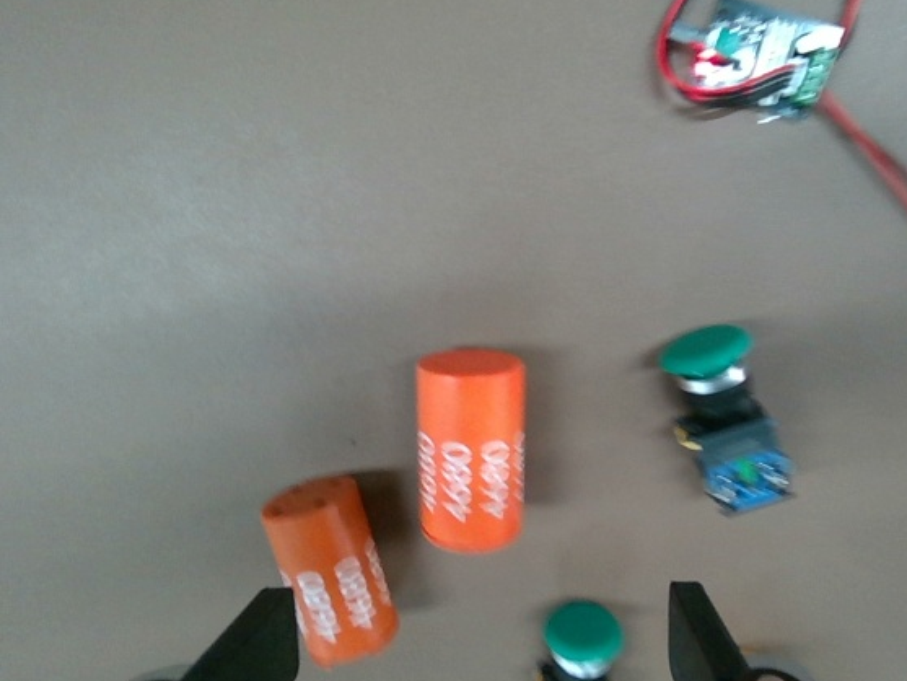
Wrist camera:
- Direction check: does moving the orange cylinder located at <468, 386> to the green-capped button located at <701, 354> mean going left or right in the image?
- Right
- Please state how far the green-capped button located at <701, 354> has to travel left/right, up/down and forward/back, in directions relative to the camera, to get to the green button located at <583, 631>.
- Left 4.5cm, down 13.5cm, forward 4.5cm
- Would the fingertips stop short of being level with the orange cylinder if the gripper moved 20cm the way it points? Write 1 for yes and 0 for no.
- 0
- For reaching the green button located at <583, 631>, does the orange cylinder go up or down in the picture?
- Down
